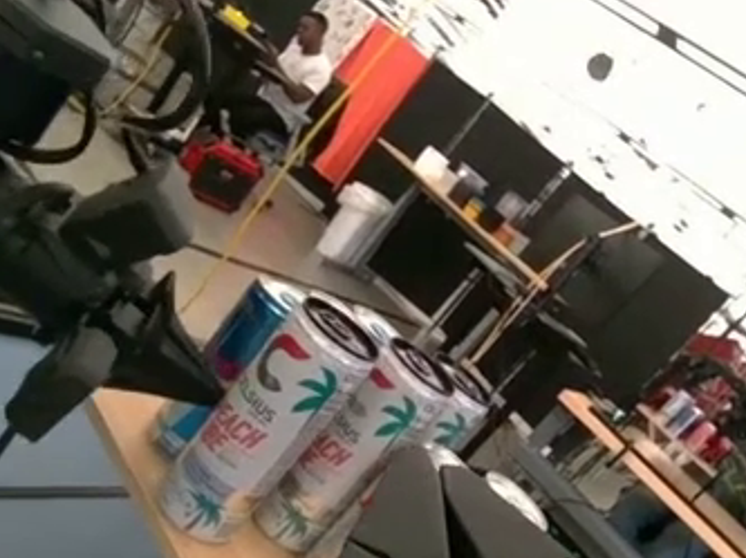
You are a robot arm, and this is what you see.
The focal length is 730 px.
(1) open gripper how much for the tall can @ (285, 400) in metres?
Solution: 0.054 m
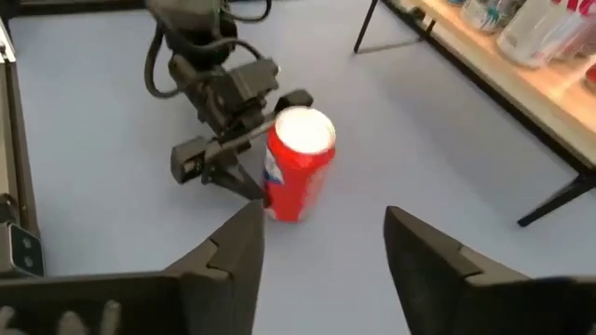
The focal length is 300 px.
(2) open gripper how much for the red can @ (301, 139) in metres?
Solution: 0.055 m
